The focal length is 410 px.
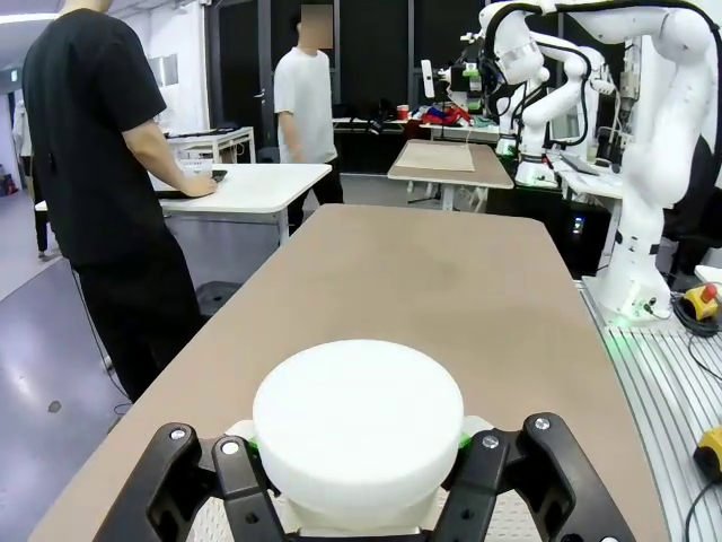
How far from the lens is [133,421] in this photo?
0.403 meters

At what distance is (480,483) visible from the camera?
0.084 meters

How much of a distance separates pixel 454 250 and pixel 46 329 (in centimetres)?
258.6

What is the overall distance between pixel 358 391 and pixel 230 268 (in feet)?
9.568

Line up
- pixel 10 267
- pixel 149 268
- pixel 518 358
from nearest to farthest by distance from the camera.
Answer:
pixel 518 358 < pixel 149 268 < pixel 10 267

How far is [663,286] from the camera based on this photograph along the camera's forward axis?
78.7cm

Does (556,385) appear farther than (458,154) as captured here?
No

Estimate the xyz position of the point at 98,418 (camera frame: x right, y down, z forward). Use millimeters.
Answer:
(-1179, 634, 1508)

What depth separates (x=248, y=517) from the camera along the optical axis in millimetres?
77

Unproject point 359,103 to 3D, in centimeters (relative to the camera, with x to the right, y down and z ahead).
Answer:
(-0.2, -207.9, 457.2)

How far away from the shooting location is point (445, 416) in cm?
9.3

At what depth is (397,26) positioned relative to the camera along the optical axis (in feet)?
13.196

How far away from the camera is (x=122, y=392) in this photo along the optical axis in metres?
1.676

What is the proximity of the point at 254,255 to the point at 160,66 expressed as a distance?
4141mm

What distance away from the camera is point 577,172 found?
205.7cm

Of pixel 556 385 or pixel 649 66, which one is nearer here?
pixel 556 385

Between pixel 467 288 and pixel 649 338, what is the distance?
1.602ft

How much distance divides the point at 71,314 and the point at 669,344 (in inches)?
120.01

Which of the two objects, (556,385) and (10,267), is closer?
(556,385)

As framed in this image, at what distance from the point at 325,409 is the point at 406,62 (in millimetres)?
4843

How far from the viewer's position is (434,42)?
3.991 m

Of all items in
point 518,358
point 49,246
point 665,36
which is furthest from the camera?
point 49,246

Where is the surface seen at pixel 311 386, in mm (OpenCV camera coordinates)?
(-12, 28, 103)
